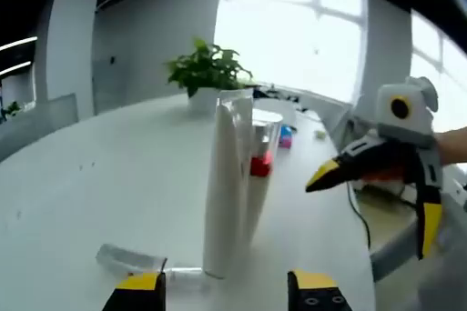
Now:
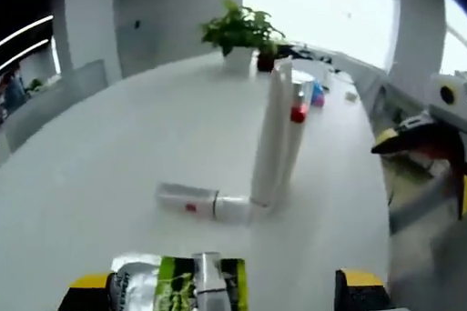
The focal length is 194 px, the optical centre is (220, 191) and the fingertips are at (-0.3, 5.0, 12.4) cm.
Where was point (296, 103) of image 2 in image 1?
[259, 150]
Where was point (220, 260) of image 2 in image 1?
out of view
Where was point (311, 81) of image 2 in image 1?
[279, 121]
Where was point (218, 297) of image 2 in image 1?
out of view
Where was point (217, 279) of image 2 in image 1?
out of view
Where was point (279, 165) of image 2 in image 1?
[236, 226]
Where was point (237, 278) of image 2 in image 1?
out of view
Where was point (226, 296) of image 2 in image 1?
out of view
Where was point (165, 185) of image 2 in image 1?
[108, 248]
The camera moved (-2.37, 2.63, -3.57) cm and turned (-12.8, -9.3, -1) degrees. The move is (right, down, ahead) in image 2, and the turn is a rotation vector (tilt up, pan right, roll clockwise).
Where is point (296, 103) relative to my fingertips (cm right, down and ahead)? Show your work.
Same point in image 1: (259, 150)
Lens distortion: too large to triangulate
Depth by eye ~ 17.5 cm
Right of the camera ~ 7.9 cm
Down from the camera ~ -9.2 cm
From the fingertips = (right, down, depth) - fingertips = (7.9, -9.2, 17.5) - (-0.3, 5.0, 12.4) = (8.2, -14.2, 5.1) cm
Between the fingers? no
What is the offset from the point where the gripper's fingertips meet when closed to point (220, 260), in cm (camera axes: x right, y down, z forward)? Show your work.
Same point in image 1: out of view, so can't triangulate
Depth by eye ~ 19.8 cm
Right of the camera ~ 0.1 cm
Down from the camera ~ 7.4 cm
From the fingertips = (right, down, depth) - fingertips = (0.1, 7.4, 19.8) - (-0.3, 5.0, 12.4) = (0.4, 2.4, 7.4) cm
Between the fingers? no
